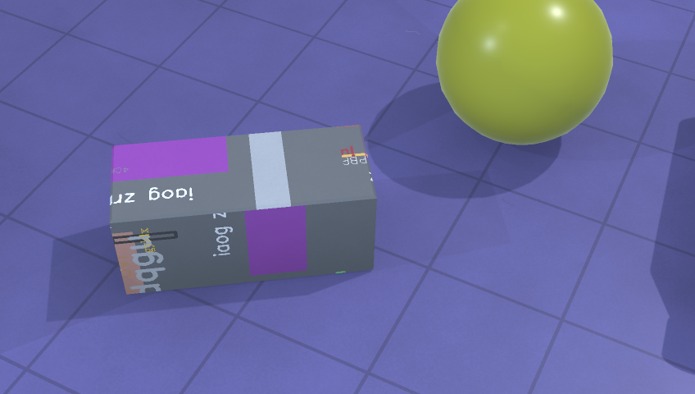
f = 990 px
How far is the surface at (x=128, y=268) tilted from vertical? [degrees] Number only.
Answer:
0
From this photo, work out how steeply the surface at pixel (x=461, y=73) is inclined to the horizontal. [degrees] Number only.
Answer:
77
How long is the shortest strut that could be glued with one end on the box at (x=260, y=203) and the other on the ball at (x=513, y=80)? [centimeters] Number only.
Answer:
4.1
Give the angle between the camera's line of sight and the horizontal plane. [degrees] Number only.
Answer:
46
